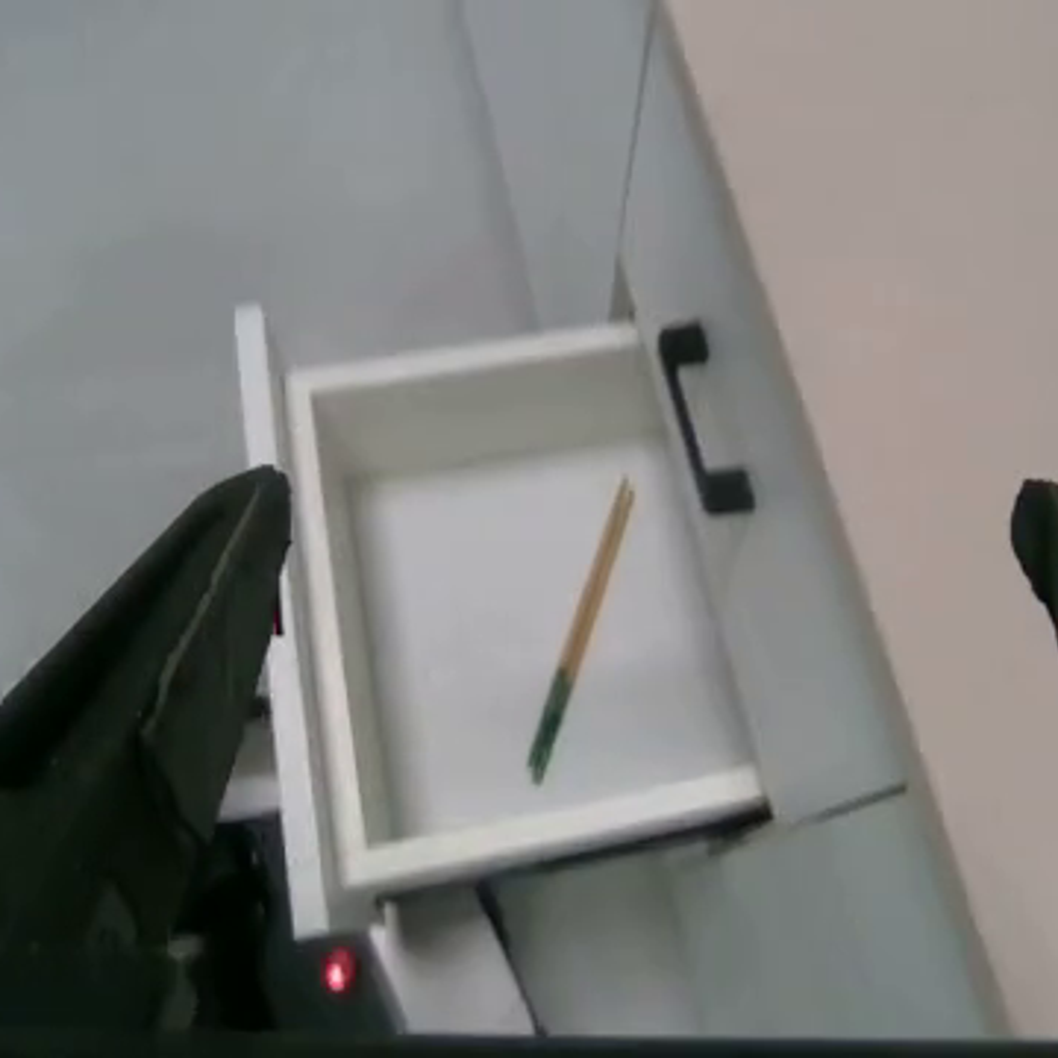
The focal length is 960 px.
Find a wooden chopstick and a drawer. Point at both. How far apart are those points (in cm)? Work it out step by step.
Wooden chopstick: at (627, 495), depth ≈ 74.5 cm
Drawer: at (456, 454), depth ≈ 72.5 cm
Offset across the image ≈ 13.3 cm
Depth offset = 74.5 - 72.5 = 2.0 cm
Distance = sqrt(offset across the image^2 + depth offset^2) = sqrt(13.3^2 + 2.0^2) = 13.4 cm
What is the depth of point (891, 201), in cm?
35.8
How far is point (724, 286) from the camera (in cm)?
37.9
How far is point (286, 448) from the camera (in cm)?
60.1
